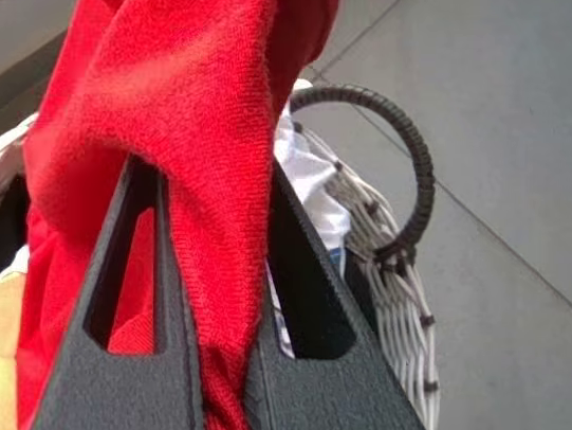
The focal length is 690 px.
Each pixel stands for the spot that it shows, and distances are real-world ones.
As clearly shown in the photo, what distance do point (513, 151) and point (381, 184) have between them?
0.798ft

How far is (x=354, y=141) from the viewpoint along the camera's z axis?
0.98 meters

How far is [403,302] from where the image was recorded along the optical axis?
477 millimetres

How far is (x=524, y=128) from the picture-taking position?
1121mm

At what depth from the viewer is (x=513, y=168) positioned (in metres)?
1.08

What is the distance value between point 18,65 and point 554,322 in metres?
0.77

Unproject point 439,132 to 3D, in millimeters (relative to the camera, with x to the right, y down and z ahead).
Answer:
(212, -119, 1052)

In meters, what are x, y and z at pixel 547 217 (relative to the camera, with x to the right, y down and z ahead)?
(0.359, 0.002, 1.077)

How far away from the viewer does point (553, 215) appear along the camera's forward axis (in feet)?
3.54

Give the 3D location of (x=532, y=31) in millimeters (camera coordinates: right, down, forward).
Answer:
(391, -302, 1218)

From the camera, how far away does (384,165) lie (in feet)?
3.24

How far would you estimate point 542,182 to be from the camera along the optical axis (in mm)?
1097

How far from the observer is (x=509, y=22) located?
1.21 meters

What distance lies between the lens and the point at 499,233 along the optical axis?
1.03 meters
